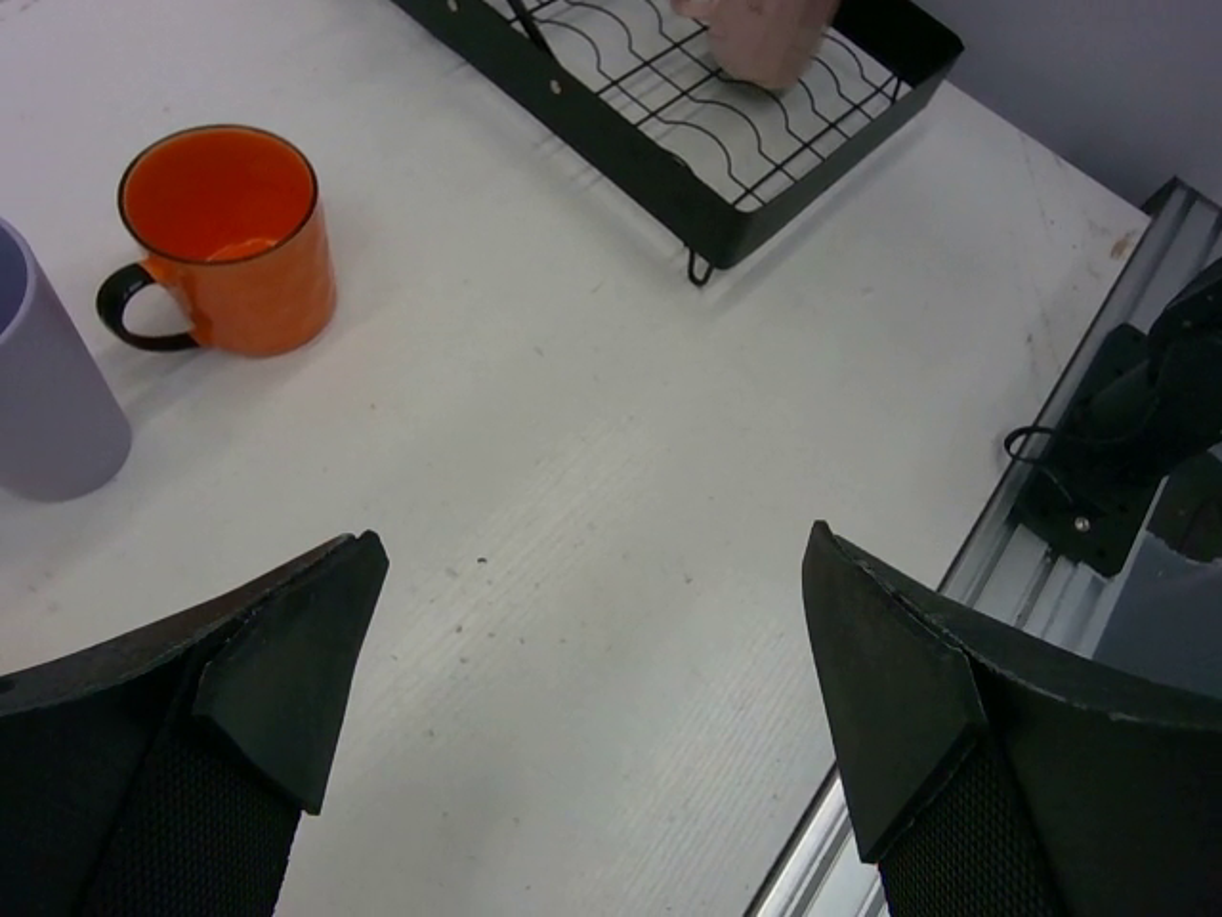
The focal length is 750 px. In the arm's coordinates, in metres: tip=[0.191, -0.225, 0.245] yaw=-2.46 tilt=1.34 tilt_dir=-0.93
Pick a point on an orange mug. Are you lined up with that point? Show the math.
Orange mug: pixel (218, 201)
Spot straight below the gripper: (520, 746)
Offset right in the picture ≈ -0.179 m
Offset up in the picture ≈ 0.260 m
Picture right, in the arm's axes = (cos(yaw), sin(yaw)) = (cos(-2.46), sin(-2.46)) = (-0.777, -0.630)
Picture up, in the arm's axes = (-sin(yaw), cos(yaw)) = (0.630, -0.777)
Move = offset right * picture right + offset up * picture up = -0.179 * (-0.777, -0.630) + 0.260 * (0.630, -0.777) = (0.303, -0.089) m
Target = tip + move = (0.191, -0.225) + (0.303, -0.089) = (0.494, -0.314) m
Distance to move = sqrt(0.303^2 + (-0.089)^2) = 0.316 m
Lined up (within 0.02 m)? 0.316 >= 0.02, so no
